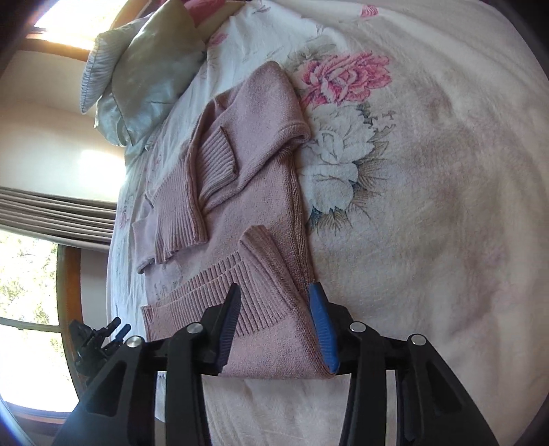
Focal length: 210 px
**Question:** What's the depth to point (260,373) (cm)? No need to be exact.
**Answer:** 18 cm

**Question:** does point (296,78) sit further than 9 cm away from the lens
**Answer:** Yes

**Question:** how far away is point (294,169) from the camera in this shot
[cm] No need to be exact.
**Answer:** 20 cm

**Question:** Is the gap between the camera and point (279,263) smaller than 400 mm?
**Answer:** Yes

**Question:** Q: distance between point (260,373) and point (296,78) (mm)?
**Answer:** 351 mm

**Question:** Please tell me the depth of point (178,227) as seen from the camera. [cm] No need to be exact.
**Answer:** 31 cm

